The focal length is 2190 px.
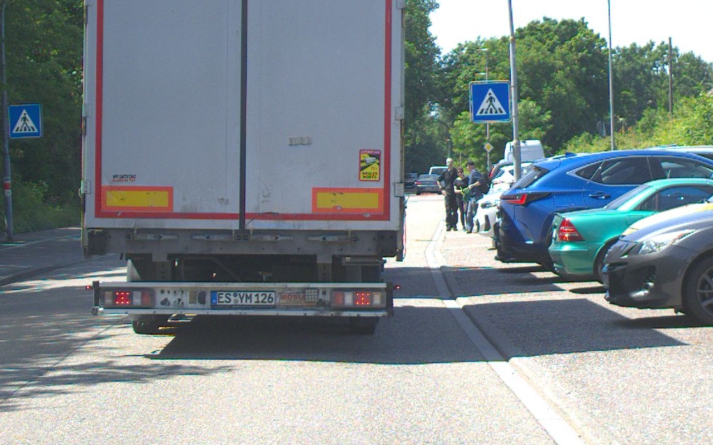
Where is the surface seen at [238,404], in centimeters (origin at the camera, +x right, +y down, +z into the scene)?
(-80, 122, 1476)

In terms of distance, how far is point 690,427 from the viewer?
12.6 meters

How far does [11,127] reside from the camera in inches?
2385

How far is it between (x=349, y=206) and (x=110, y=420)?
3.65 m

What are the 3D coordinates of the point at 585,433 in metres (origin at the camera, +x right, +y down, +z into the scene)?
(1.32, 1.21, 12.59)

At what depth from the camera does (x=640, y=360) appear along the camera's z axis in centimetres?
1741

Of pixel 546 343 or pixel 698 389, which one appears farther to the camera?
pixel 546 343

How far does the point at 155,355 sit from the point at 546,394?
4.88m

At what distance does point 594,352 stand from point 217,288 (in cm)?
359

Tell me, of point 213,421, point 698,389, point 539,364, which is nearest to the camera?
point 213,421

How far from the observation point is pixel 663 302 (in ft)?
62.2

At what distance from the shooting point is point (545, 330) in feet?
69.7

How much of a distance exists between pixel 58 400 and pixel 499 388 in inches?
124

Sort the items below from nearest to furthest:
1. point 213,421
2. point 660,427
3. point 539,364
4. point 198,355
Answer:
1. point 660,427
2. point 213,421
3. point 539,364
4. point 198,355

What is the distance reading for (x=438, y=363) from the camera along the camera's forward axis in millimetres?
17827

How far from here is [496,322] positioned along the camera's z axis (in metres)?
23.2

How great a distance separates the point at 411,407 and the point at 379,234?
8.96 feet

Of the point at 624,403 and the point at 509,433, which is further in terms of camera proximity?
the point at 624,403

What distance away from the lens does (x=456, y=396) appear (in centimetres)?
1526

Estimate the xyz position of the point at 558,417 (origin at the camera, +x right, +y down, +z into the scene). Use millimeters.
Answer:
(1271, 1216, 13755)

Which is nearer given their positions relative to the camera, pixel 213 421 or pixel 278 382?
pixel 213 421

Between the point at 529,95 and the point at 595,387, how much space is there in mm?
27984

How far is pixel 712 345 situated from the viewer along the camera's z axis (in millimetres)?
18356
